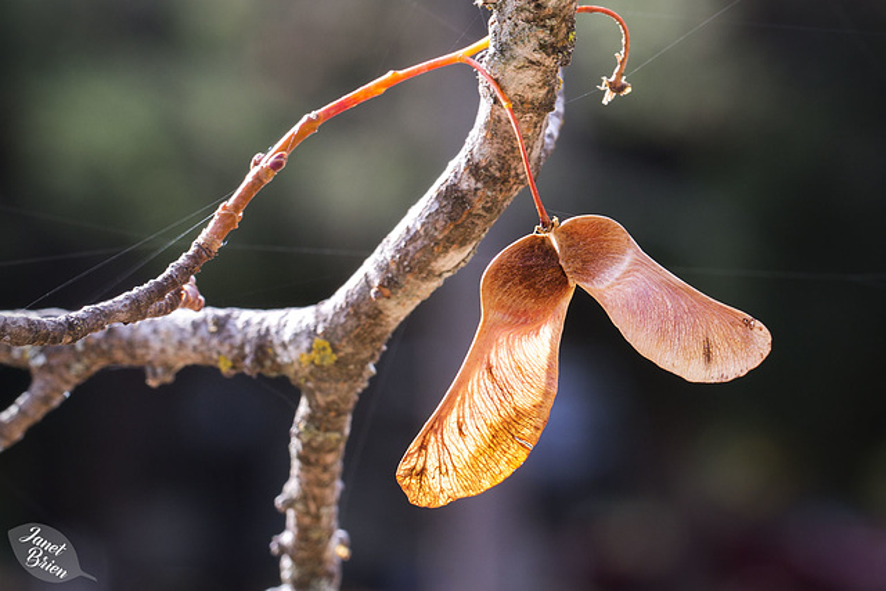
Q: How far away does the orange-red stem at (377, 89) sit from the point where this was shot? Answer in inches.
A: Around 5 in.
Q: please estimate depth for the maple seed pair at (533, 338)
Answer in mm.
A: Around 118 mm.
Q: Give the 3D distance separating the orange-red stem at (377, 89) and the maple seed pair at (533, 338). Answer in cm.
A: Around 4 cm.
